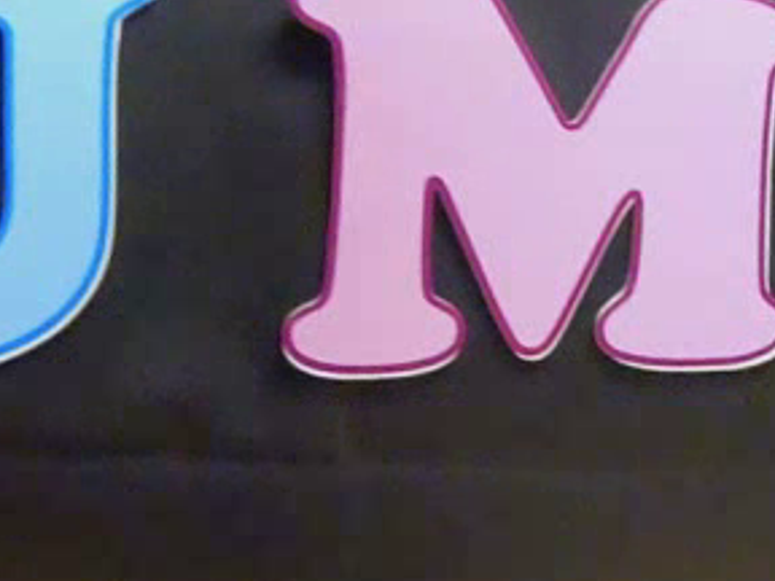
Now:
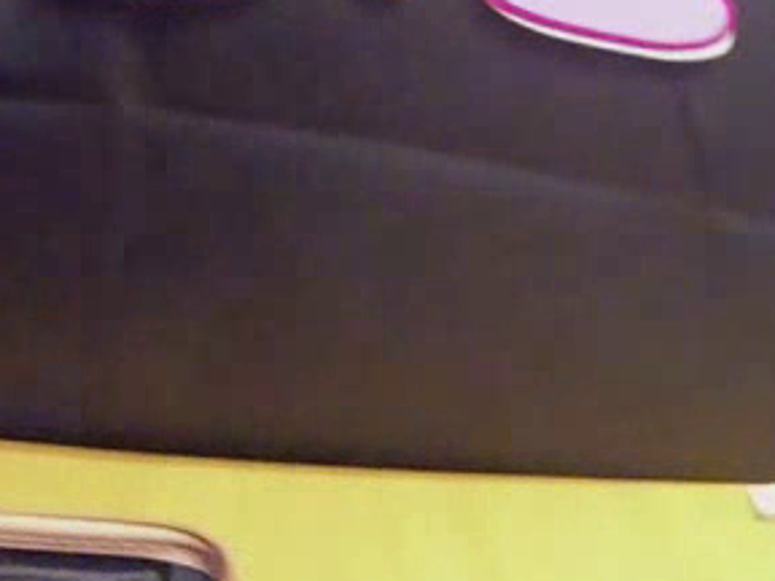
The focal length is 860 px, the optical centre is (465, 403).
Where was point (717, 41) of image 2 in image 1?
out of view
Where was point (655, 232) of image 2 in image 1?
[743, 488]
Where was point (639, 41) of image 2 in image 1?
[718, 360]
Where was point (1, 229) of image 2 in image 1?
[254, 544]
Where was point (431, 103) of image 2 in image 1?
[573, 427]
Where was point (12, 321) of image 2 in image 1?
out of view
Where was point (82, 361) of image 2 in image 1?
out of view
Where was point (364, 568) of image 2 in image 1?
out of view
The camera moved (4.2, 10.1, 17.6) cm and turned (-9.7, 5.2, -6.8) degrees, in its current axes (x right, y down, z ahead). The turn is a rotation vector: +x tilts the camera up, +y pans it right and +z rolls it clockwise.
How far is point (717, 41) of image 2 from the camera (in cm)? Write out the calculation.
Match in image 1: out of view, so can't triangulate
Depth ~ 43.4 cm
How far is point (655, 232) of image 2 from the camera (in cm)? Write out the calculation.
Match in image 1: (743, 488)
Lens distortion: too large to triangulate
Depth ~ 48.9 cm
